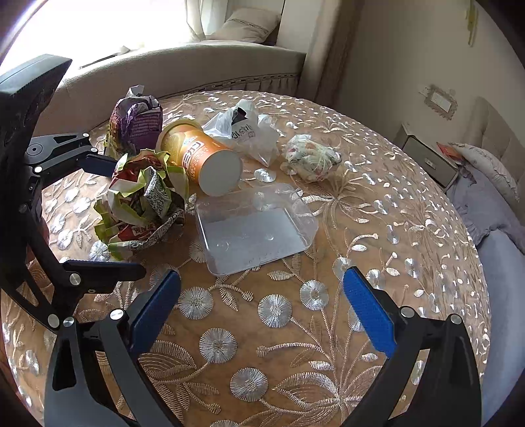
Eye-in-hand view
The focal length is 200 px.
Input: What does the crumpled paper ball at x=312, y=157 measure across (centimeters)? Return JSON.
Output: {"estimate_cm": 5.6}
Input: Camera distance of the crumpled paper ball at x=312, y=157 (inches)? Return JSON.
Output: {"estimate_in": 8.0}
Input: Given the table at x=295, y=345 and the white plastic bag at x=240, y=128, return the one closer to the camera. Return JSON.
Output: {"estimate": "table"}
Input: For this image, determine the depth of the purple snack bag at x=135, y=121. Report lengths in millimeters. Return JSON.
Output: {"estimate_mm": 149}
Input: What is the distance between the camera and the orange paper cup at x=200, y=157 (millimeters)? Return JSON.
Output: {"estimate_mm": 132}
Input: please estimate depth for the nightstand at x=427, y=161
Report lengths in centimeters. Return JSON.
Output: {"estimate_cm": 93.2}
